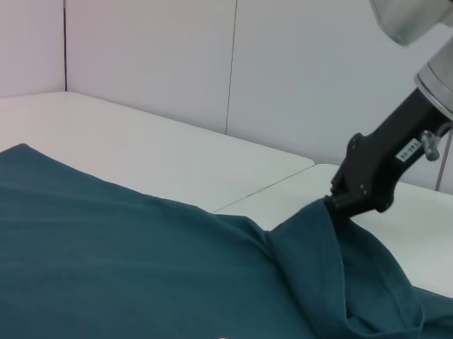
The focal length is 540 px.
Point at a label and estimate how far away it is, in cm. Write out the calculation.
Location: (414, 144)
Endpoints: (400, 159), (418, 141)
Apparent span = sqrt((418 - 400)^2 + (159 - 141)^2) = 25 px
True span ≈ 2.3 cm
Distance from the camera = focal length * true span / apparent span = 540 * 2.3 / 25 = 49.7 cm
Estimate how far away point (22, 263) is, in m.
0.466
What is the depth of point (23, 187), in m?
0.618
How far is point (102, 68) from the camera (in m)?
1.071
